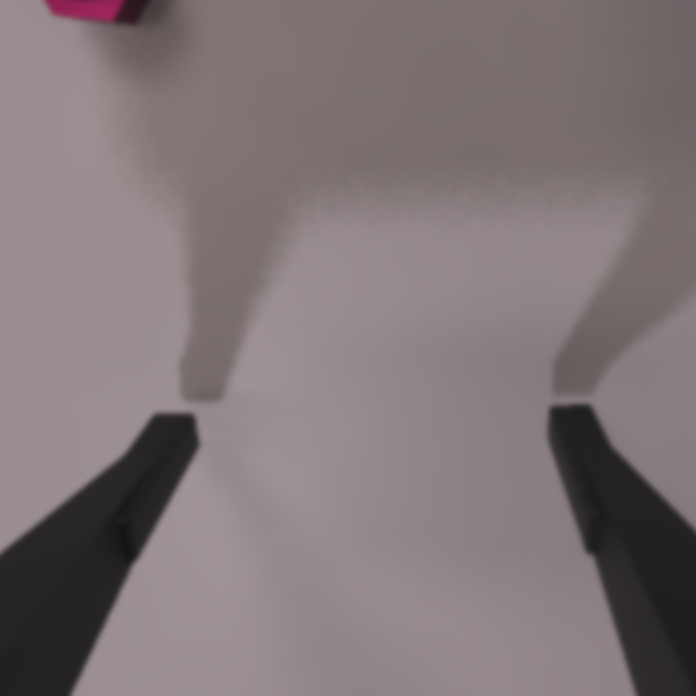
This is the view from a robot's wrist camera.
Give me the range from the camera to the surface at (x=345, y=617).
0.149 m
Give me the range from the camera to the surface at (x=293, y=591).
0.147 m
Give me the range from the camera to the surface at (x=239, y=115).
0.104 m
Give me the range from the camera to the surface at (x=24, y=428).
0.136 m
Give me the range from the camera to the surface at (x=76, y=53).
0.103 m
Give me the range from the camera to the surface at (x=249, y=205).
0.110 m
